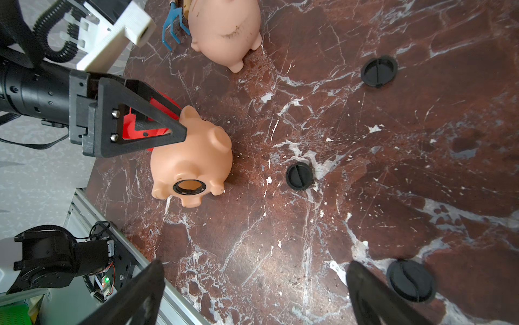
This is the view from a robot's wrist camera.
Measured along the approach axis, the fingertips are short of the peach piggy bank near (x=192, y=165) by 5.4 in.
In the left-right direction, the peach piggy bank near (x=192, y=165) is displaced from the claw by 3.1 in to the left.
